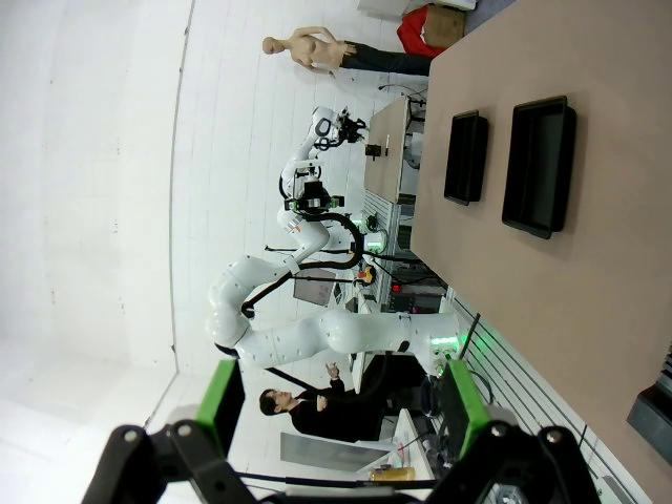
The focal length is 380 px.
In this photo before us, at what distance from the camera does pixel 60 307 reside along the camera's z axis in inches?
132.24

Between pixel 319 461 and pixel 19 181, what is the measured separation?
13.495ft

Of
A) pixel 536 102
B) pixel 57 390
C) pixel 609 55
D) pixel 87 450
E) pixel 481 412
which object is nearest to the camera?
pixel 481 412

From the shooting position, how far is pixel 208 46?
2.954 metres

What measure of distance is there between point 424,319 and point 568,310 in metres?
0.648

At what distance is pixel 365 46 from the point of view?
286.9 cm

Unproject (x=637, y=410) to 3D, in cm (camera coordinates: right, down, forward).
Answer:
(26.0, 12.9, 23.1)

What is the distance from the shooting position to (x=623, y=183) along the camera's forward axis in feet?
1.067

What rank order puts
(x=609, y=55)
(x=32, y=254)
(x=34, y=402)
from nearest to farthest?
1. (x=609, y=55)
2. (x=34, y=402)
3. (x=32, y=254)

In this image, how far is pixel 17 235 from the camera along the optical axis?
10.187 feet

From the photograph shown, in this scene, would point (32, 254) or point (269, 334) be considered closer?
point (269, 334)

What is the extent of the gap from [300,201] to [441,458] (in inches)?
34.39

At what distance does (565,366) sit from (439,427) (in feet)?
2.656

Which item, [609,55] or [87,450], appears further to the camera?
[87,450]

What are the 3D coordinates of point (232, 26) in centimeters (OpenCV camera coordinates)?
(-97.3, -218.5, 293.3)

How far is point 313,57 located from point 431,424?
9.327 ft

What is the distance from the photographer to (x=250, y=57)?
3036 mm

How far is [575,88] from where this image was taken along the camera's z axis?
1.299ft

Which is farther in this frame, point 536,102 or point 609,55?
point 536,102

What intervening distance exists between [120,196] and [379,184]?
2492mm

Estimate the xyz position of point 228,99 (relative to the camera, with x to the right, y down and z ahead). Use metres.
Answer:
(-0.990, -1.477, 3.111)

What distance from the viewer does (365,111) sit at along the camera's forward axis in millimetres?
3348

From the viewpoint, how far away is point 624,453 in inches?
10.65
